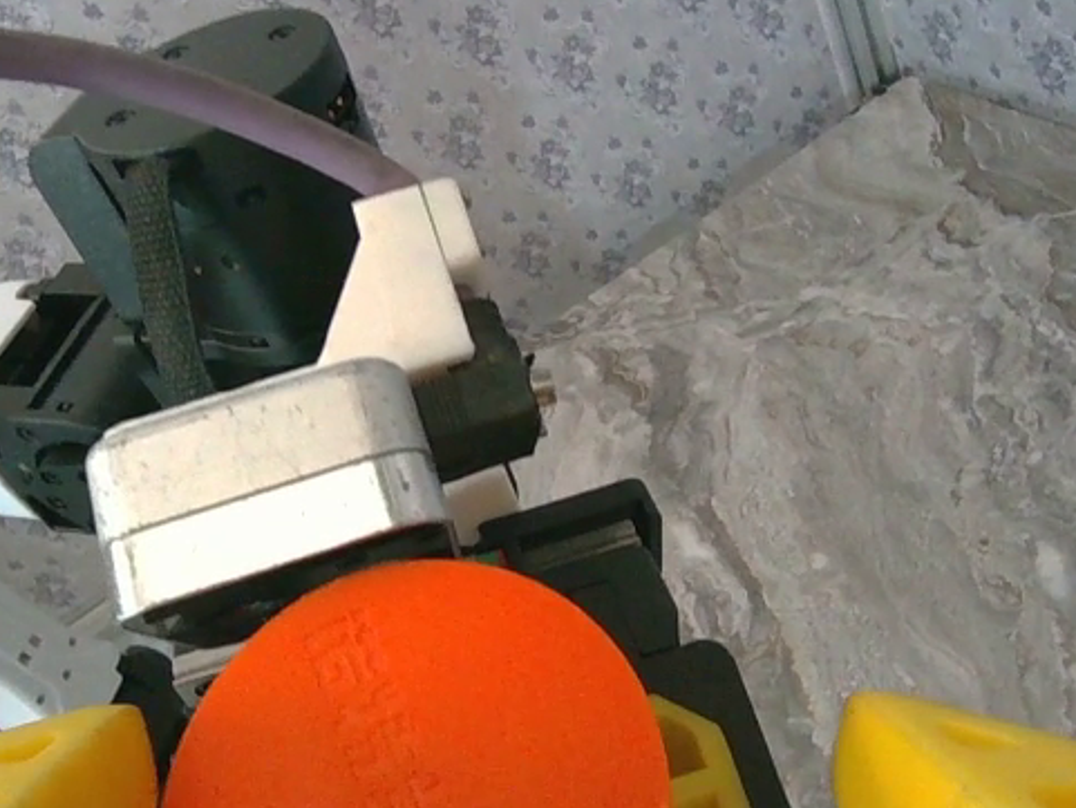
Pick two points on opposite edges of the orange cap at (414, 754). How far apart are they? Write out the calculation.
Real size ≈ 4.7 cm
Opposite edges: (177, 754), (663, 754)
Apparent size = 663 - 177 = 486 px
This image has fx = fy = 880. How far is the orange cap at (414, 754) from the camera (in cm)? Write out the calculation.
Depth = focal length × real size / apparent size = 880 × 4.7 / 486 = 8.5 cm
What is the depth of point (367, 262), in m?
0.125
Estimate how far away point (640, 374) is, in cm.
68.3
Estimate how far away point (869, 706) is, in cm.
8.7
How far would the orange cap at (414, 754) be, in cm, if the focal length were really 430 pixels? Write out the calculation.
Depth = focal length × real size / apparent size = 430 × 4.7 / 486 = 4.2 cm
